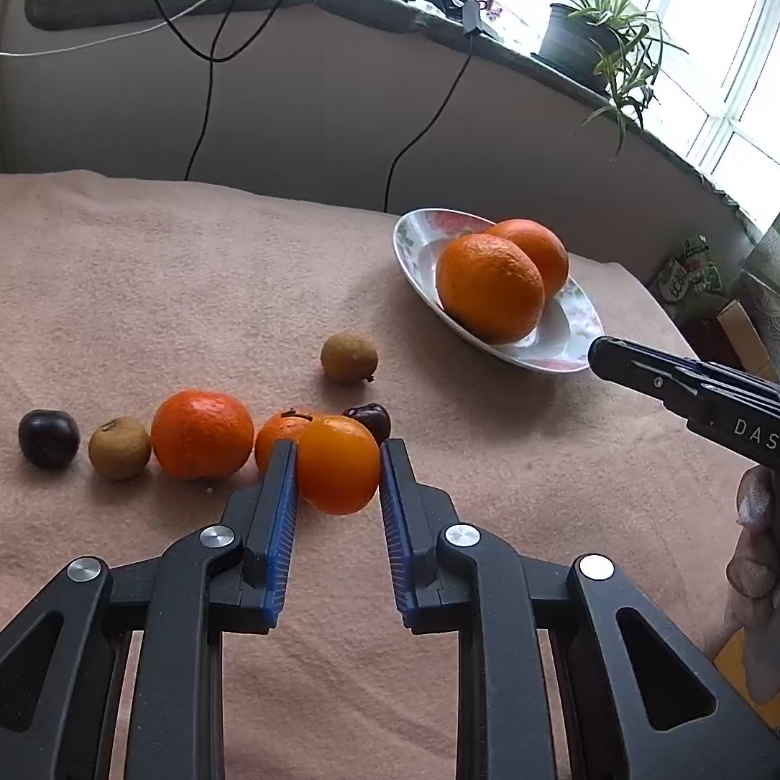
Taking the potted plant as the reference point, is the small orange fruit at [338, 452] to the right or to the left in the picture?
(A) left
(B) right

(A) left

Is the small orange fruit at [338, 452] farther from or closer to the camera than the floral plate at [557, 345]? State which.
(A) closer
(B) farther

(A) closer

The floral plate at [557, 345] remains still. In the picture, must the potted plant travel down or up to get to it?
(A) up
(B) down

(B) down

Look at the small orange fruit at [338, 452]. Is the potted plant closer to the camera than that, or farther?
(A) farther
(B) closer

(A) farther

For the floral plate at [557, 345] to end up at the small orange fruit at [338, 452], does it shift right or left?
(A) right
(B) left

(B) left

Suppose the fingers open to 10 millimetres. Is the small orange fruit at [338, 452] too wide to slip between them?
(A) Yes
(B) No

(A) Yes

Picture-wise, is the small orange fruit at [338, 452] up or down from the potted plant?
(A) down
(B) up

(A) down

